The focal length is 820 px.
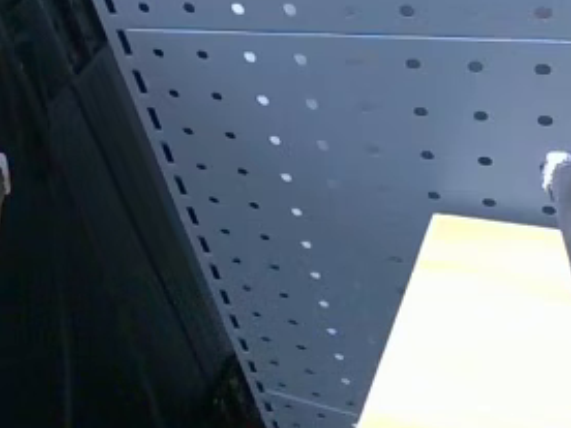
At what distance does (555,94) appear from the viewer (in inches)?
13.69

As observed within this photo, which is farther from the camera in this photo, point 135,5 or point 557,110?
point 135,5

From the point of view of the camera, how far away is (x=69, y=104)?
56.5 cm

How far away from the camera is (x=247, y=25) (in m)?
0.398

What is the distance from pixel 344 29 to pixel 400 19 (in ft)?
0.096

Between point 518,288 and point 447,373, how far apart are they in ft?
0.180

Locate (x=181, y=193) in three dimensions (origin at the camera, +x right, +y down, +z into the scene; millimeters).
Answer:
(-69, -14, 535)

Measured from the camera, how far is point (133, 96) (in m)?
0.481

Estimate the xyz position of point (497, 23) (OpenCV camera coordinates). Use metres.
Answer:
(0.087, -0.079, 0.337)

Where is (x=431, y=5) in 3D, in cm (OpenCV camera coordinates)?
(6.1, -8.9, 34.3)

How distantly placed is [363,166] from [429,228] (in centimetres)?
4.6

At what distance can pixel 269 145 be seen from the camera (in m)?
0.459

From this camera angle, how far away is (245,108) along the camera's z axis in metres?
0.444

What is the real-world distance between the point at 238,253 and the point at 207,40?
0.580 feet

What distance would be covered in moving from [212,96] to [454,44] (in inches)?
5.87

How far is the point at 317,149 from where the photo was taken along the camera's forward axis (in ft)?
1.447

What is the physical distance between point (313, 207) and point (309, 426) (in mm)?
280

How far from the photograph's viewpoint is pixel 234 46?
41.3cm

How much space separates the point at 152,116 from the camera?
0.491m
